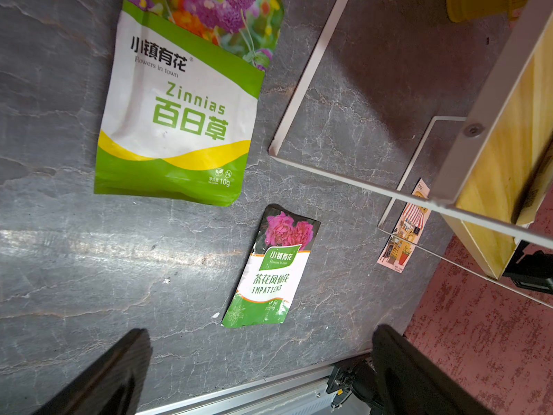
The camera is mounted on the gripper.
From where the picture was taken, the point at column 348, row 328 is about 0.498 meters away.
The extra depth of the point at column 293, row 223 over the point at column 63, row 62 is 0.157 meters.
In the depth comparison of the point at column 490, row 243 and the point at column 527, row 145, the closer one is the point at column 527, row 145.
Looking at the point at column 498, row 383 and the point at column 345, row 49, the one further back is the point at column 498, row 383.
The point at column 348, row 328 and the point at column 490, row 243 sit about 0.357 meters from each other.
